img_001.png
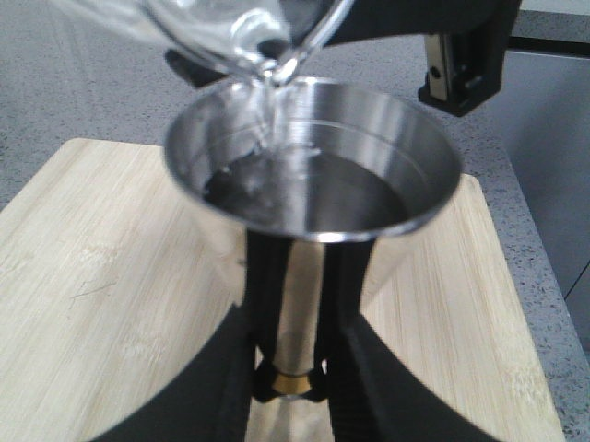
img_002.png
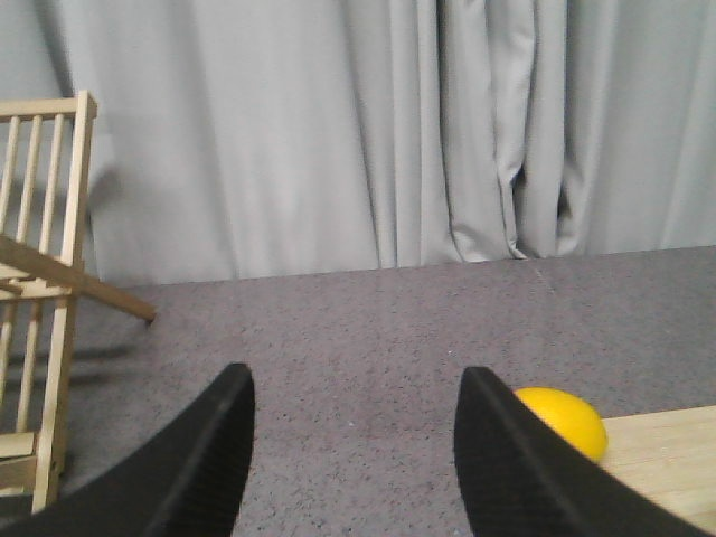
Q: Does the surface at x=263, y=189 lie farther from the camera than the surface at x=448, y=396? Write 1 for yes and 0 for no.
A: 1
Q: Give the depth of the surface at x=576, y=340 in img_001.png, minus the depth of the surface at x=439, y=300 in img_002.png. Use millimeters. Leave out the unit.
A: -466
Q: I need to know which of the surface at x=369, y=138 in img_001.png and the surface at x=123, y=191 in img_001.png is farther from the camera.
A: surface at x=123, y=191 in img_001.png
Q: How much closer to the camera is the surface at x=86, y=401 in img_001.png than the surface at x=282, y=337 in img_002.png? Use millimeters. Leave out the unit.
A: 460
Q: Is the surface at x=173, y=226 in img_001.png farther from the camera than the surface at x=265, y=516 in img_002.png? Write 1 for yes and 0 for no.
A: 0
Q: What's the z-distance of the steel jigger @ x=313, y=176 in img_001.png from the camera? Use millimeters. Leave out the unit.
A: 94
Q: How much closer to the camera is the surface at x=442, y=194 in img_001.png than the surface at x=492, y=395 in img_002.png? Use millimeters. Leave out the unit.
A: 28
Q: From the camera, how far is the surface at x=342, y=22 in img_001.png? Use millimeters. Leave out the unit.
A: 98
